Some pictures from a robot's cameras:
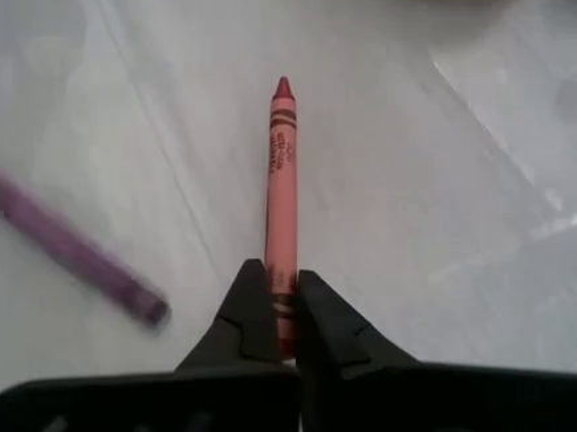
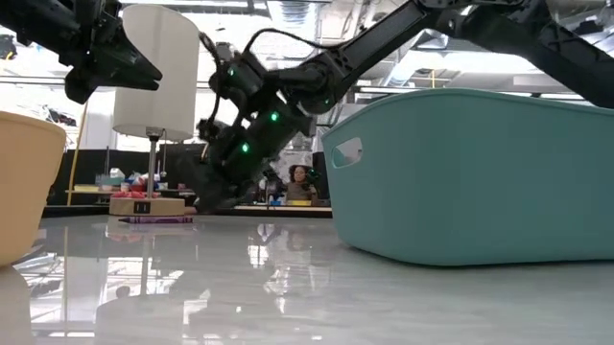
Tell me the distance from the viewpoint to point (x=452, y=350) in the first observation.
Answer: About 131 mm from the camera.
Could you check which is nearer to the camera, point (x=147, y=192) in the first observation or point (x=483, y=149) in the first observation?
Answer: Point (x=147, y=192) in the first observation, I think.
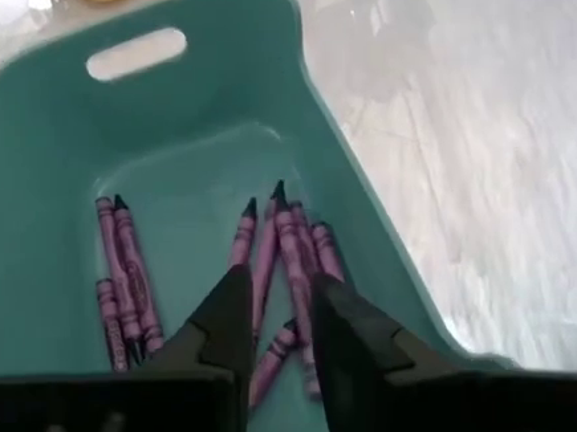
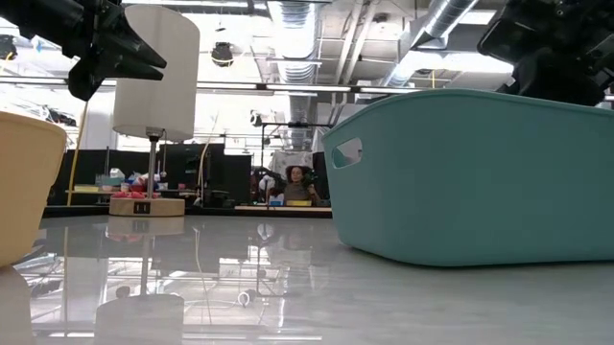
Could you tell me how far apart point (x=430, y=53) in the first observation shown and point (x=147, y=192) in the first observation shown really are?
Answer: approx 138 mm
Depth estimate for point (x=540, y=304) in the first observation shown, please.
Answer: It's 146 mm away.
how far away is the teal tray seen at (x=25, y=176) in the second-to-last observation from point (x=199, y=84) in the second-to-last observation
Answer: Approximately 94 mm.
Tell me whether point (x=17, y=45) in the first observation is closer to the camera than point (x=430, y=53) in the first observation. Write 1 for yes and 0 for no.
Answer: 1
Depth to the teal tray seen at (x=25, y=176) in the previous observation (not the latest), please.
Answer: About 184 mm from the camera.
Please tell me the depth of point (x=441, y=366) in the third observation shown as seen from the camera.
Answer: 63 mm or so.
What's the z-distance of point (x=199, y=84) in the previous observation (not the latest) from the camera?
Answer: 209 mm from the camera.
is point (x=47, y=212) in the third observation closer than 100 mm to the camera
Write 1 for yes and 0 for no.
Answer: 0
